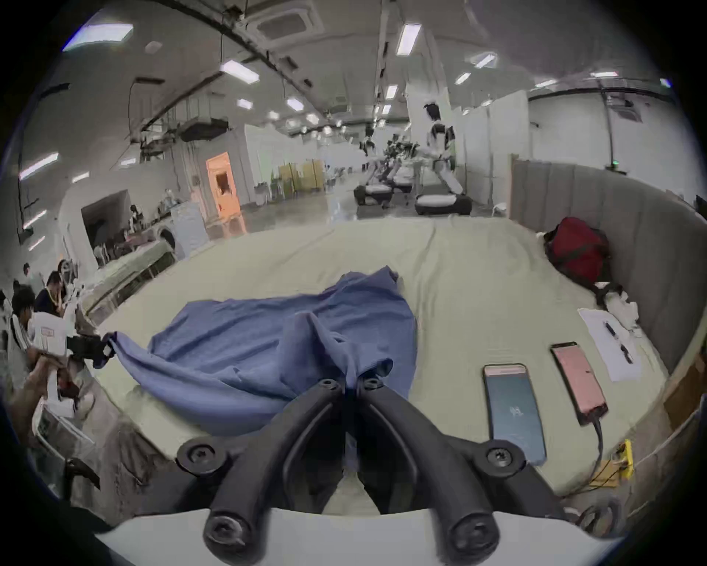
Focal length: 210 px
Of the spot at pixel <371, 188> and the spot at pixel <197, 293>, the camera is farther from the spot at pixel <371, 188>.
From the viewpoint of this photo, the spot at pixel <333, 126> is six hundred seven centimetres away.
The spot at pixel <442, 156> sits one hundred ninety-five centimetres from the camera.
